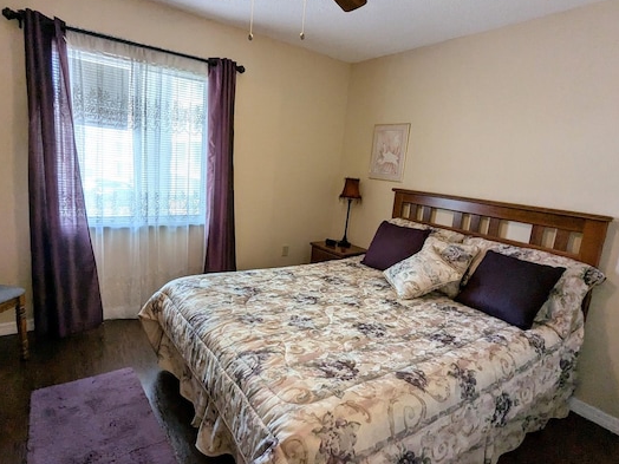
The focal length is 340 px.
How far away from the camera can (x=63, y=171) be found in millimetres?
2249

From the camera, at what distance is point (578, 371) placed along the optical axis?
228cm

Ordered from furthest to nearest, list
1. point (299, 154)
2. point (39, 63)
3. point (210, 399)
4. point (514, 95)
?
point (299, 154) → point (514, 95) → point (39, 63) → point (210, 399)

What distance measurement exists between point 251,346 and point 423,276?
1.25m

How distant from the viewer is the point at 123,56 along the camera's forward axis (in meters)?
2.43

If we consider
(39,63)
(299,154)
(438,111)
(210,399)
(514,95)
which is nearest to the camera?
(210,399)

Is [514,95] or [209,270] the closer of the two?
[514,95]

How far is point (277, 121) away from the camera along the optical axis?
332cm

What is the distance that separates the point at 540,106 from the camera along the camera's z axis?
7.79ft

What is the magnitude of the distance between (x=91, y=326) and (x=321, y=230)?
2.43 metres

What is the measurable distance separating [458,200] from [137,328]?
2.76 m

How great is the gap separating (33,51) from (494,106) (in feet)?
10.4

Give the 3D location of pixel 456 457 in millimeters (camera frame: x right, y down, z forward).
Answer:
(576, 889, 1396)

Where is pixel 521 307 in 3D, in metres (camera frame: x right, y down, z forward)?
(1.15, 0.41, 1.94)

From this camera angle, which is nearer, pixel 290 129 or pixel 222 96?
pixel 222 96

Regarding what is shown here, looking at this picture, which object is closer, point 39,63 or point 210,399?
point 210,399

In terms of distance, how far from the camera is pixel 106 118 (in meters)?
2.44

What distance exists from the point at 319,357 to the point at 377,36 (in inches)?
105

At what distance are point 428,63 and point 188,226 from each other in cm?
254

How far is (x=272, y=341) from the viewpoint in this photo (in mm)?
1482

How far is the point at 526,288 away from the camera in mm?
1979

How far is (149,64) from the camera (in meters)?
2.54

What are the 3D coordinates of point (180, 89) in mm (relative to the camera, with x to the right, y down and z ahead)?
(-1058, -1165, 2717)
